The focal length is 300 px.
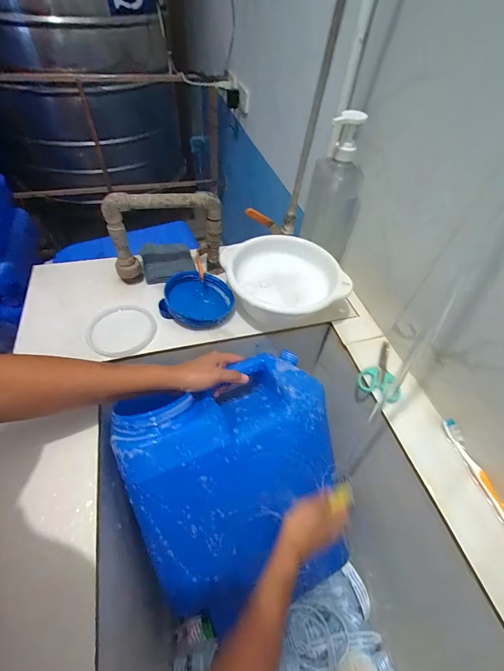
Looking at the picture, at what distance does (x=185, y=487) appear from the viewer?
0.396m

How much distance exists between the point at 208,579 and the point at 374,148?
719mm

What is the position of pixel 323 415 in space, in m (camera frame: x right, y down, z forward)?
(0.113, 0.127, 0.479)

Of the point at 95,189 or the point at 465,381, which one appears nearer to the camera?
the point at 465,381

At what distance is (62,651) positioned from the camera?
0.292 meters

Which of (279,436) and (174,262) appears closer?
(279,436)

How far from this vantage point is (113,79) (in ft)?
4.560

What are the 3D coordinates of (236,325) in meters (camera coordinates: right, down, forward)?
(-0.029, -0.019, 0.566)

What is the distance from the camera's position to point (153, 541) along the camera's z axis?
407mm

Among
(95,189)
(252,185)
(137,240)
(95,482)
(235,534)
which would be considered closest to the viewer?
(95,482)

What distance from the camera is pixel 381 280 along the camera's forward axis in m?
0.563

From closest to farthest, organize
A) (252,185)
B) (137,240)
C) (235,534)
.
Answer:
(235,534), (137,240), (252,185)

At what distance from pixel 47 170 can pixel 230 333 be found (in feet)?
5.867

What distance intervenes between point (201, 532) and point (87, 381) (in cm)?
25.2

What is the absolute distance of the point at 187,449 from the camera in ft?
1.300

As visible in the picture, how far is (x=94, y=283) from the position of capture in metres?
0.601

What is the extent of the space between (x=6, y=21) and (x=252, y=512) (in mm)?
1964

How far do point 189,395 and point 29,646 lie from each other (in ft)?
0.936

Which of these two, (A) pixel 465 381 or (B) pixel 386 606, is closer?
(A) pixel 465 381

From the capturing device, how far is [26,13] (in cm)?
123.0

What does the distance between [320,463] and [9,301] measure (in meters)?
1.300

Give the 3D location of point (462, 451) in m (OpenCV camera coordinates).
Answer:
(0.302, 0.166, 0.437)

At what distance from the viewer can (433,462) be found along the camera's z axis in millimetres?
433
